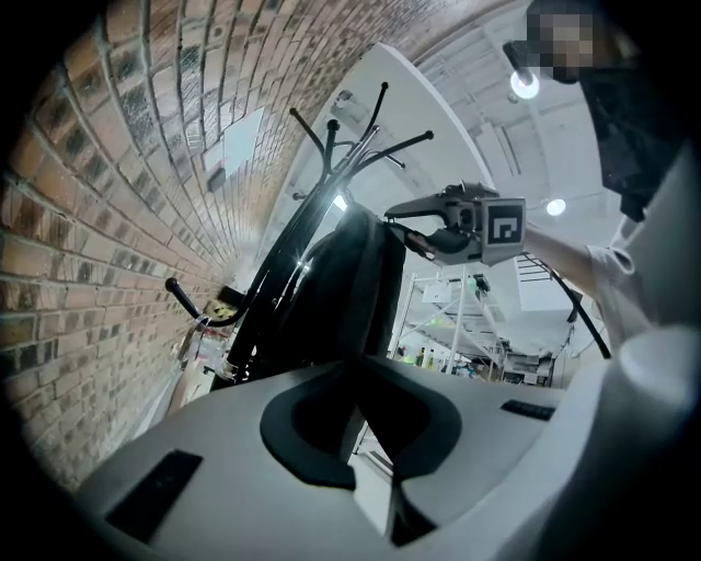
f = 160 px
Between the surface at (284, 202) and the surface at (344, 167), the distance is 10.2 ft.
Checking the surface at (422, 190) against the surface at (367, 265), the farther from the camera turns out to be the surface at (422, 190).
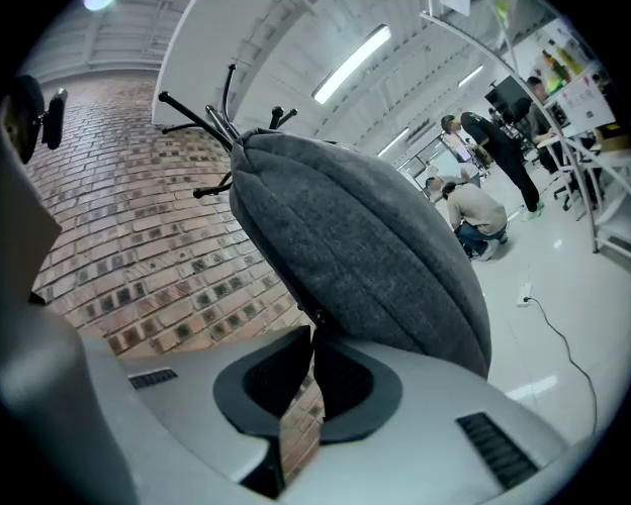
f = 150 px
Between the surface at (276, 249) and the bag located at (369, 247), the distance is 0.2 ft.
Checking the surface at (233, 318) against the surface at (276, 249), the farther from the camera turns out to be the surface at (233, 318).
